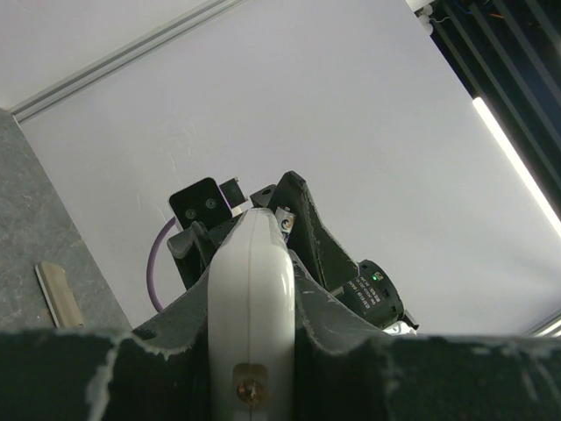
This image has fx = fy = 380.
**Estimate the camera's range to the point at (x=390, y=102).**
Around 90.1 cm.

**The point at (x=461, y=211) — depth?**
Around 88.9 cm.

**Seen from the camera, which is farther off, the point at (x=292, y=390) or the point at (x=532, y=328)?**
The point at (x=532, y=328).

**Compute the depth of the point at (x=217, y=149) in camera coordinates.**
Around 85.6 cm.

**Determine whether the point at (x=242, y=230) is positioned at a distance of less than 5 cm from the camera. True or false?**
False.

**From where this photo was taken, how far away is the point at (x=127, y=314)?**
Around 79.6 cm.

